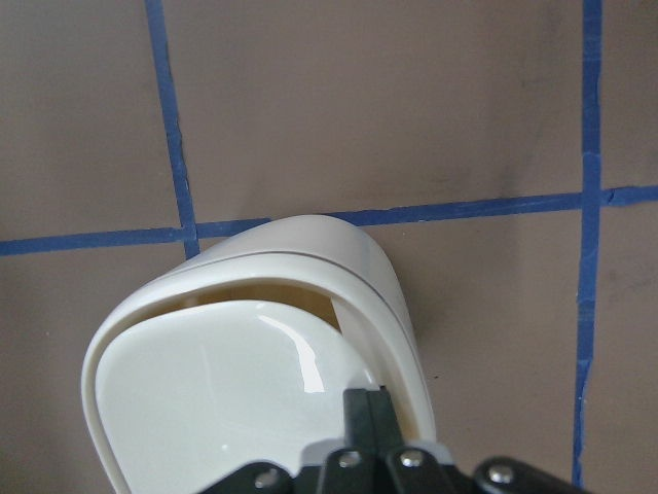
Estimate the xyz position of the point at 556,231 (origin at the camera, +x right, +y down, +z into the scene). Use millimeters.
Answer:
(131, -8, 281)

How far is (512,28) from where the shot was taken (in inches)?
10.15

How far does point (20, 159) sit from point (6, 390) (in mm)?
172

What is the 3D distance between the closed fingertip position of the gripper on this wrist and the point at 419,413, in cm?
2.1

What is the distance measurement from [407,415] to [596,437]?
0.710ft

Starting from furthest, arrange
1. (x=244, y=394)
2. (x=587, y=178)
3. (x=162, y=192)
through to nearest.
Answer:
(x=162, y=192), (x=587, y=178), (x=244, y=394)

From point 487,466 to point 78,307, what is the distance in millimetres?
298

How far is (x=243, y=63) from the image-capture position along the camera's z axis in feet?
0.905

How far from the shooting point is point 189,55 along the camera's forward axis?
0.277 meters

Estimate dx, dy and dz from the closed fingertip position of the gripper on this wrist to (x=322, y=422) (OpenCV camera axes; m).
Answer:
(-0.015, 0.002, 0.005)

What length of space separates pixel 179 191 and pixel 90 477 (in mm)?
235

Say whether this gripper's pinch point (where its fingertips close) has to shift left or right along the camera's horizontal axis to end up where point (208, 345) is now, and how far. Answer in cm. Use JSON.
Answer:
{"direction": "left", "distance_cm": 5.4}

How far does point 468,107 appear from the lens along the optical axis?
0.885 feet

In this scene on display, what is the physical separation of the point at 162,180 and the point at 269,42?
106mm

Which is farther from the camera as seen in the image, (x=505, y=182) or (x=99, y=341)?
(x=505, y=182)

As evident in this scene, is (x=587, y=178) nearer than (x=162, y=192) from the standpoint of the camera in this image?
Yes

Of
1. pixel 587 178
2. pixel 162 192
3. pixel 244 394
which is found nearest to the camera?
pixel 244 394

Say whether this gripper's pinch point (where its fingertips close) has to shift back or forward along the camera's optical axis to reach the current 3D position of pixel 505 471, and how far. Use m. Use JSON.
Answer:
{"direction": "back", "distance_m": 0.056}

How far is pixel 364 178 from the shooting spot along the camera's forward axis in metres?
0.285

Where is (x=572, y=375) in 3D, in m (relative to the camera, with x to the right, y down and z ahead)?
(0.151, 0.084, 0.302)

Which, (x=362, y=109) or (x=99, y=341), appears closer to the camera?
(x=99, y=341)

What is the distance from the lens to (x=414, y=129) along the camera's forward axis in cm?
27.5

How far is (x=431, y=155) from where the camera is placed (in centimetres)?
27.8

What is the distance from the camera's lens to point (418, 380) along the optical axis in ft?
0.563

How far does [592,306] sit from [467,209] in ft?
0.323

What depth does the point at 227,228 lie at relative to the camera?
30.0 centimetres

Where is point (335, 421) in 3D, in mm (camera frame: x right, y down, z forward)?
(0, 61, 163)
